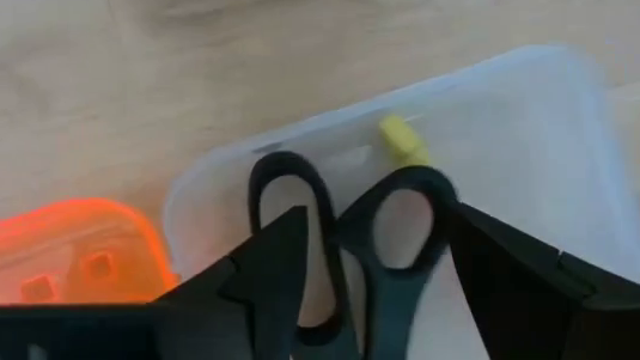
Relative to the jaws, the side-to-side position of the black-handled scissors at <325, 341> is 1.5cm left.
